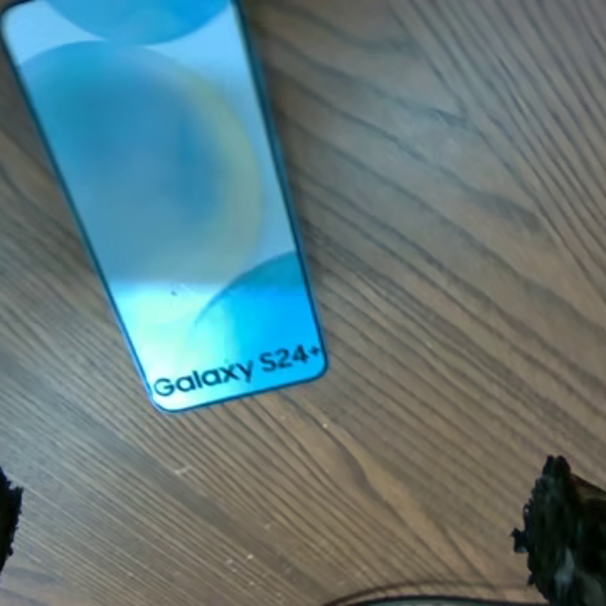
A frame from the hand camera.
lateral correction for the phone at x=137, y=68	left
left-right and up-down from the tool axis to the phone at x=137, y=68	4.5cm to the left, 6.3cm up
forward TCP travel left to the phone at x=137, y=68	11.9cm
